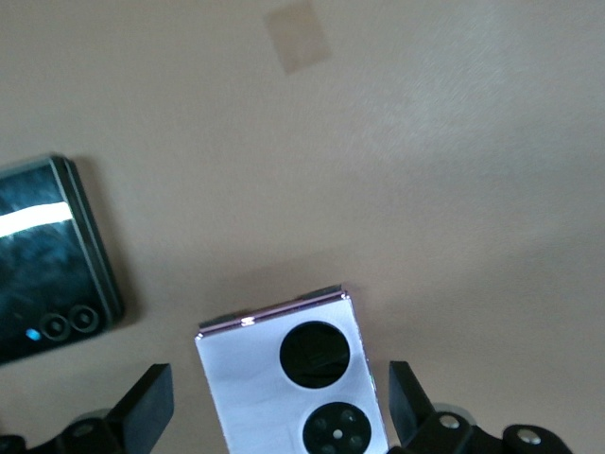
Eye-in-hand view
1. Where along the depth axis is the lilac phone at [294, 378], counting from the camera in inches? No need to be exact. Digits only.
7
2. Estimate how far from the lens the point at [91, 307] is. (in inches) No need to be exact. Digits only.
6
3. Looking at this photo, what's the depth of the point at [375, 184] in inches? No need to be exact. Digits only.
7
4. Tell me the distance between the camera and the point at [568, 150]. (in inches) No need to be exact. Digits only.
7
5. please estimate depth for the point at [531, 206]
(in inches) No need to be exact. Digits only.
7
